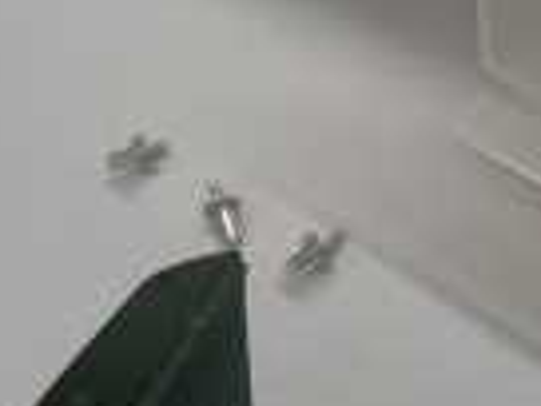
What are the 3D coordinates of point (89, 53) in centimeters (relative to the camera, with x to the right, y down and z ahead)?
(-5.0, -4.3, 26.8)

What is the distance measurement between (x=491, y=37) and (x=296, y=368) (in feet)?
0.371

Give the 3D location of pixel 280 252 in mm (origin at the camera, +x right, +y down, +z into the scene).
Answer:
(3, 12, 206)

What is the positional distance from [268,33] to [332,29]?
19 millimetres

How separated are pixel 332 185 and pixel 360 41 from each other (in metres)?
0.054

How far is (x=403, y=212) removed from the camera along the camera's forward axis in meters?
0.206

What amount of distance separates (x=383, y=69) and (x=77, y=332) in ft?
0.347

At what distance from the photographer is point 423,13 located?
0.252 m

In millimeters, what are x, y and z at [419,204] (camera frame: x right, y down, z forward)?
(36, 0, 207)

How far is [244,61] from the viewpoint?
0.830 ft

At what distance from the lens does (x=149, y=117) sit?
24.6 cm

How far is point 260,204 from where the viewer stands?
21.7 cm

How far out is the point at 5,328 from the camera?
20.8 cm

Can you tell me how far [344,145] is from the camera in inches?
8.85

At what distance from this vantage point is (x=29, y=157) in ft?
0.801

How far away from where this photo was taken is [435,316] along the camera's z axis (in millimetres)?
185
